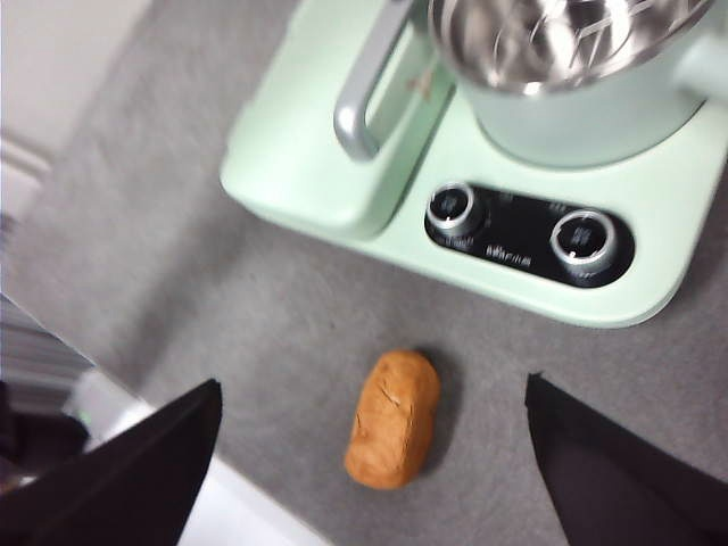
How far is the spot at (256, 428) from me, looking through this camera? (Unit: millimetres) 439 mm
What's the range from the camera to the spot at (262, 242)? (Unit: millimetres) 511 mm
When you look at this photo, can you tell me which of the two, the spot at (173, 271) or the spot at (581, 465), is positioned farther away from the camera that took it? the spot at (173, 271)
the depth at the spot at (324, 295)? (Unit: millimetres) 453 mm
What's the depth of the spot at (283, 463) in this frame? (Unit: millimetres) 415 mm
Where along the depth axis is the spot at (312, 474), counting from the camera? (Unit: millimetres) 400 mm
